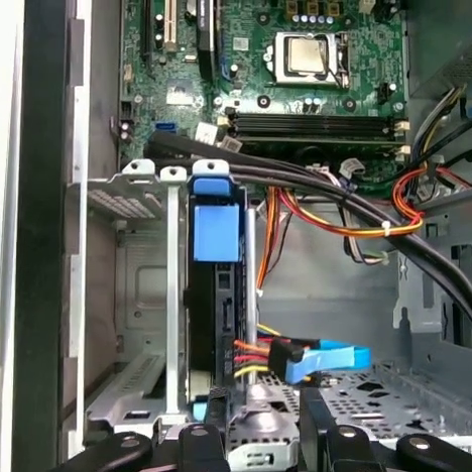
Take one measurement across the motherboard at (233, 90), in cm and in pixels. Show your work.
Real size ≈ 24.6 cm
Edge pixels: (120, 90), (404, 90)
Size in pixels = 404 - 120 = 284 px
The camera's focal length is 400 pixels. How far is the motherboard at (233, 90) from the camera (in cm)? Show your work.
Distance from the camera = focal length × real size / size in pixels = 400 × 24.6 / 284 = 34.6 cm
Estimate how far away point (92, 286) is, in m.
0.26
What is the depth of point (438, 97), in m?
0.35
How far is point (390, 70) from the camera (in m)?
0.35
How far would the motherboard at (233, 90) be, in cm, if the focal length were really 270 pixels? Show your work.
Distance from the camera = focal length × real size / size in pixels = 270 × 24.6 / 284 = 23.4 cm
